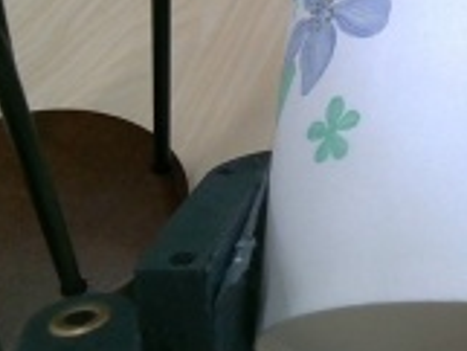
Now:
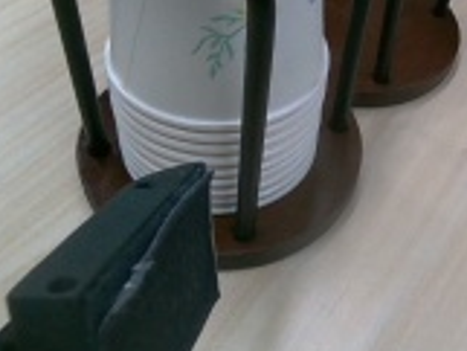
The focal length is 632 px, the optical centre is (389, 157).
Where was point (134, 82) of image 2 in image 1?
out of view
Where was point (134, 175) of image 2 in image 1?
out of view
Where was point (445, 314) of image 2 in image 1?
out of view
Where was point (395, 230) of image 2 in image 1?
out of view
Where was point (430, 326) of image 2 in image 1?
out of view
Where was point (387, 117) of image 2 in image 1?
hidden
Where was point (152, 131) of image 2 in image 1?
out of view
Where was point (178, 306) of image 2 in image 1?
on the gripper
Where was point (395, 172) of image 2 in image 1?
out of view
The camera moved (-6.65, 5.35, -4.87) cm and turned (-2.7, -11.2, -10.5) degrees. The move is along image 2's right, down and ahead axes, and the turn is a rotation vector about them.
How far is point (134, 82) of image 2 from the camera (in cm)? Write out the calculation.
Same point in image 1: out of view, so can't triangulate
Depth by eye ≈ 18.4 cm
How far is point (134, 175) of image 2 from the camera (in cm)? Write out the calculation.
Same point in image 1: out of view, so can't triangulate
Depth by eye ≈ 22.0 cm
